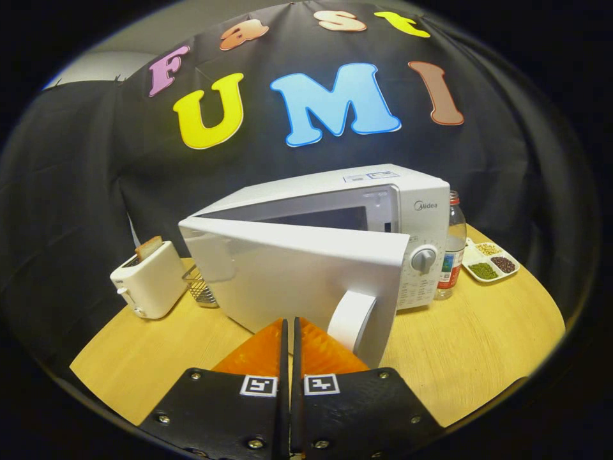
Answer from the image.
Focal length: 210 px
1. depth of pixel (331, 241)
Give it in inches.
5 in
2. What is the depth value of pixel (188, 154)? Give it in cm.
62 cm
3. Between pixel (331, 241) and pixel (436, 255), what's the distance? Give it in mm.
199 mm
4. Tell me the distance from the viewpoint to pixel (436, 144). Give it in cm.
49 cm
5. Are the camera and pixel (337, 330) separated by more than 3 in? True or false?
True
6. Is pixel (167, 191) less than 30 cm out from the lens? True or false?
False
